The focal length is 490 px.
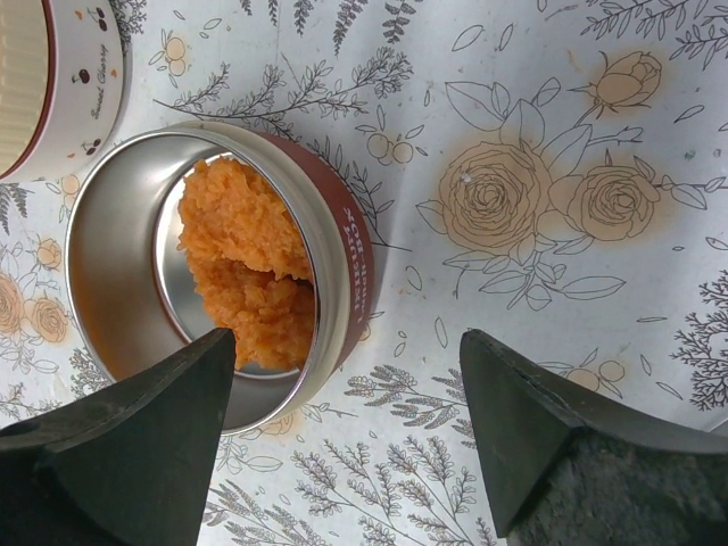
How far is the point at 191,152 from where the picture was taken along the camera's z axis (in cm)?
19.2

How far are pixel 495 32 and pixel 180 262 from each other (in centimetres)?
16.3

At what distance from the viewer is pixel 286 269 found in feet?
0.588

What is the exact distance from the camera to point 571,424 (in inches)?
3.05

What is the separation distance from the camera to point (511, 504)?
105mm

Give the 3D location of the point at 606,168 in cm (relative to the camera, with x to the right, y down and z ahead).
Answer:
(8.3, -3.6, 17.1)

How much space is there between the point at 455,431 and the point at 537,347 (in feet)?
0.165

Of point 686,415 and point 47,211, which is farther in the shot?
point 47,211

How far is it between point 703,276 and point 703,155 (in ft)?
0.131

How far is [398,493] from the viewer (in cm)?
22.0

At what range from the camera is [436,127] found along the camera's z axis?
0.187 metres

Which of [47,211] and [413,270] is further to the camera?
[47,211]

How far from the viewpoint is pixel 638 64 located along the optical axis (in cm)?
16.2

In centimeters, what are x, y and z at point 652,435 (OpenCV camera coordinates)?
(4.1, 2.3, 7.1)

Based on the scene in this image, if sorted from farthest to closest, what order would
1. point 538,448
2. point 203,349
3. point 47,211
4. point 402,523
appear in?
point 47,211, point 402,523, point 203,349, point 538,448

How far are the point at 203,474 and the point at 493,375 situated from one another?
73 millimetres

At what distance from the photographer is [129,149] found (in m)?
0.170

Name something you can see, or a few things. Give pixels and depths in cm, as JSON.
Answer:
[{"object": "uncovered steel bowl", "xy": [107, 284], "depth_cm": 20.1}]
